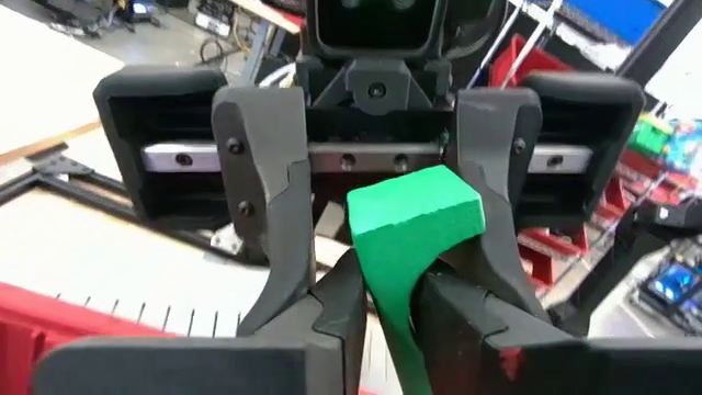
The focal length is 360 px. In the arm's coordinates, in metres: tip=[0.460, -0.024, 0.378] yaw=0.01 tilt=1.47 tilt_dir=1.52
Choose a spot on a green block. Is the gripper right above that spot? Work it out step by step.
Green block: at (415, 213)
Spot straight below the gripper: (386, 262)
Gap right in the picture ≈ -0.007 m, after correcting for the viewing angle (in raw pixels, the point is right of the landing spot)
Gap up in the picture ≈ -0.013 m, after correcting for the viewing angle (in raw pixels, the point is above the landing spot)
Picture right, in the arm's axes = (cos(yaw), sin(yaw)) = (cos(0.01), sin(0.01)) = (1.000, 0.010)
Picture up, in the arm's axes = (-sin(yaw), cos(yaw)) = (-0.010, 1.000)
Move = gap right * picture right + gap up * picture up = -0.007 * (1.000, 0.010) + (-0.013) * (-0.010, 1.000) = (-0.007, -0.013) m
New position = tip + move = (0.460, -0.024) + (-0.007, -0.013) = (0.453, -0.037) m
Distance to move = sqrt((-0.007)^2 + (-0.013)^2) = 0.015 m
Lined up (within 0.02 m)? 0.015 < 0.02, so yes
